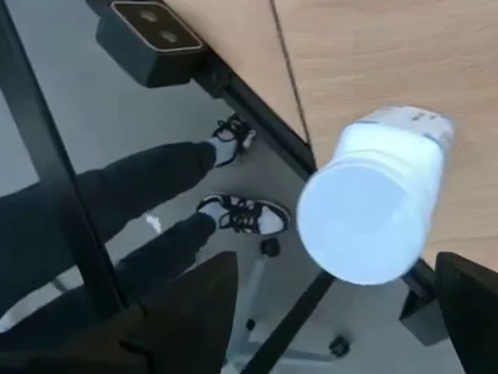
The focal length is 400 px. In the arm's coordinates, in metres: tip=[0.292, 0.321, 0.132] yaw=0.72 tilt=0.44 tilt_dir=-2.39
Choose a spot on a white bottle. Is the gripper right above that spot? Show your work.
White bottle: at (370, 194)
Where the gripper would land: (354, 249)
Offset right in the image ~ 0.004 m
Offset up in the image ~ 0.018 m
Image right, in the arm's axes = (cos(yaw), sin(yaw)) = (cos(0.72), sin(0.72)) = (0.752, 0.659)
Image up, in the arm's axes = (-sin(yaw), cos(yaw)) = (-0.659, 0.752)
Move = offset right * image right + offset up * image up = 0.004 * (0.752, 0.659) + 0.018 * (-0.659, 0.752) = (-0.009, 0.016) m
New position = tip + move = (0.292, 0.321) + (-0.009, 0.016) = (0.283, 0.337) m
Distance to move = sqrt((-0.009)**2 + 0.016**2) = 0.018 m
Lined up (within 0.02 m)? 0.018 < 0.02, so yes
